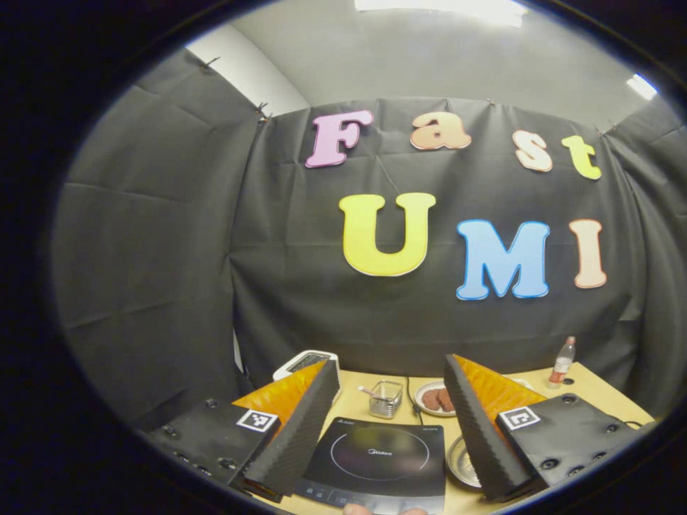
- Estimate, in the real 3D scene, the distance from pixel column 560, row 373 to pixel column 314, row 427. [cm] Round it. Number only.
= 83
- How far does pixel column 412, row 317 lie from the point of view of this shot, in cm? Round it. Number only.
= 77
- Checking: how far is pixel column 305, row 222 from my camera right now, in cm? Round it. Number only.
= 90
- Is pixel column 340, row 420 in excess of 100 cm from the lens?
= nope
